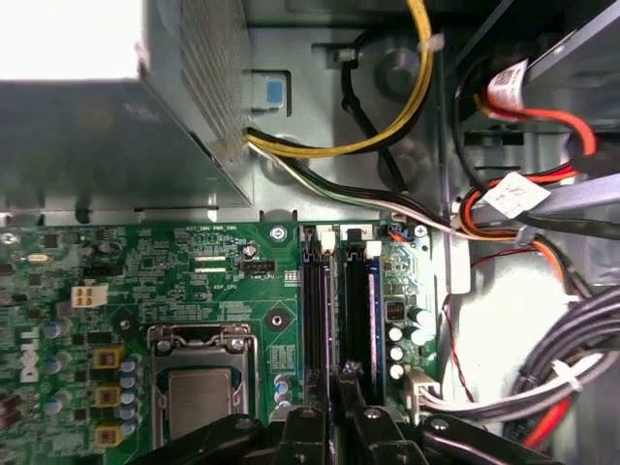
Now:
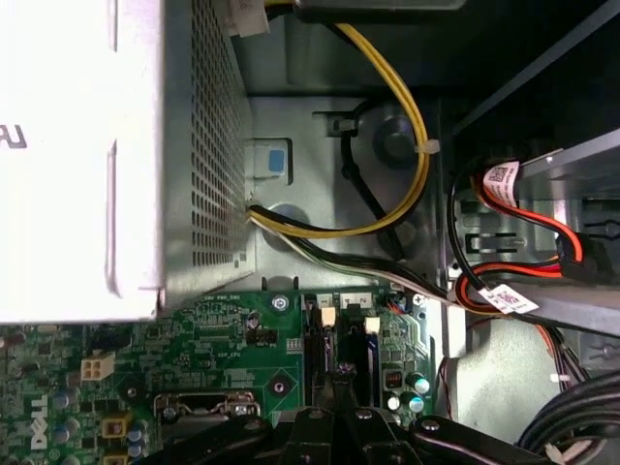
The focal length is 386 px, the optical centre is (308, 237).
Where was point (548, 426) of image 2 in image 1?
[556, 343]
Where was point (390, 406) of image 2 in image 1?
[392, 337]
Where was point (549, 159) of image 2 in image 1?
[558, 50]
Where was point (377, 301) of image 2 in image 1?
[378, 233]
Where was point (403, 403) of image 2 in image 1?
[405, 337]
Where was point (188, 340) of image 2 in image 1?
[183, 272]
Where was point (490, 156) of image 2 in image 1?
[496, 56]
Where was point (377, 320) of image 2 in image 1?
[378, 244]
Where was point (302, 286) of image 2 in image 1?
[301, 218]
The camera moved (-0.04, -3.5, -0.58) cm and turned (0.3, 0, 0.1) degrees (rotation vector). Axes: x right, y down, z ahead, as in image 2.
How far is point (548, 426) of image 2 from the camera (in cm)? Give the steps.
In image 1: (556, 343)
Lens distortion: small
Without the rotation = (556, 343) rotated by (-0.3, 0, -0.1) degrees = (557, 345)
Shift in y = 345 − 426 = -81 px
Pixels from centre = 345 − 237 = 108 px
Depth = (focal length × move down − pixels from centre × move ahead) ÷ shift = (386 × (-3.5) − 108 × (-0.58)) ÷ (-81) = (-1351 − (-62.64)) ÷ (-81) = -1288.36 ÷ (-81) = 15.9 cm
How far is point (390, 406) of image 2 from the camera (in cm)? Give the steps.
In image 1: (392, 337)
Lens distortion: small
Without the rotation = (392, 337) rotated by (-0.3, 0, -0.1) degrees = (392, 339)
Shift in y = 339 − 406 = -67 px
Pixels from centre = 339 − 237 = 102 px
Depth = (focal length × move down − pixels from centre × move ahead) ÷ shift = (386 × (-3.5) − 102 × (-0.58)) ÷ (-67) = (-1351 − (-59.16)) ÷ (-67) = -1291.84 ÷ (-67) = 19.3 cm
